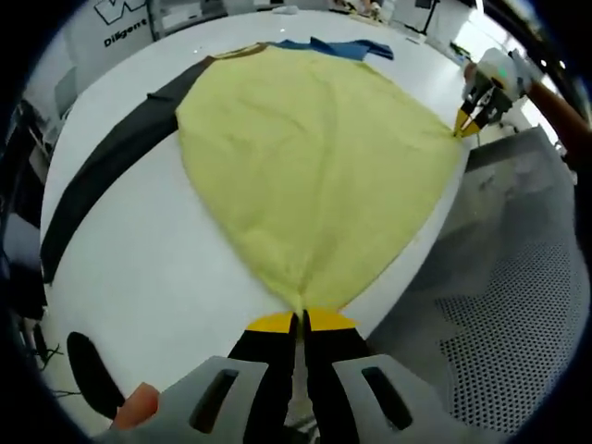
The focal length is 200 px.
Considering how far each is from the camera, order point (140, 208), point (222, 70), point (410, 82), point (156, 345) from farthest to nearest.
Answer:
point (410, 82) > point (222, 70) > point (140, 208) > point (156, 345)

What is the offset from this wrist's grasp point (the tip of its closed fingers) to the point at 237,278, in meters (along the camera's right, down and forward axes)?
(-0.041, -0.011, 0.002)

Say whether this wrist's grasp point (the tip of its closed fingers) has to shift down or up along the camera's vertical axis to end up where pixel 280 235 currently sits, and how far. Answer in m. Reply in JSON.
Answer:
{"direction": "up", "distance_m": 0.041}

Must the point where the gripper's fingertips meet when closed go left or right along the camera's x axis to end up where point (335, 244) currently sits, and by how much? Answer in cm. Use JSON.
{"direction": "right", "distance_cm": 2.8}

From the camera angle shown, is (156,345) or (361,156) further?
(361,156)

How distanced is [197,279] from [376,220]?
146 mm

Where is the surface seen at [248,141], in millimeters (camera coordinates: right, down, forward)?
(-47, -72, 164)

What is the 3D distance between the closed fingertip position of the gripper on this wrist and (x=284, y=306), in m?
0.010

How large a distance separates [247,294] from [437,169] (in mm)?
240

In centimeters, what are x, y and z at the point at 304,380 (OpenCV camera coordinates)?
(0.3, 11.1, 10.4)

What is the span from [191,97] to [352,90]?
22.2cm

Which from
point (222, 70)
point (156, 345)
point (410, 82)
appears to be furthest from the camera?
point (410, 82)

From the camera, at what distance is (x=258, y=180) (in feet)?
0.500

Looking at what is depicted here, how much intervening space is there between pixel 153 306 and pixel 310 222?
0.463 feet

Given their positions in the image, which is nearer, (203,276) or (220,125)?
(203,276)

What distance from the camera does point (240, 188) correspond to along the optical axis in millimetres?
149

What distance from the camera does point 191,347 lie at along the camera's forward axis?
103 millimetres

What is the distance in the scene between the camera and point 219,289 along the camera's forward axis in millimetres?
122

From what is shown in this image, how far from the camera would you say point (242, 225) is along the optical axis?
0.452 ft

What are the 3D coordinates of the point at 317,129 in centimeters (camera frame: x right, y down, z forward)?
(1.8, -9.2, 18.3)

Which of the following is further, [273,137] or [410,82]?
[410,82]

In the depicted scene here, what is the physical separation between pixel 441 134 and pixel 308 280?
0.947 ft

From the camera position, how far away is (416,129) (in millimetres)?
213

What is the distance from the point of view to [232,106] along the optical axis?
18.7cm

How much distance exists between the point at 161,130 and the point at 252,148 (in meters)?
0.126

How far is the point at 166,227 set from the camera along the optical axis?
13.3 cm

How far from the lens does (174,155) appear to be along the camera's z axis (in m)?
0.159
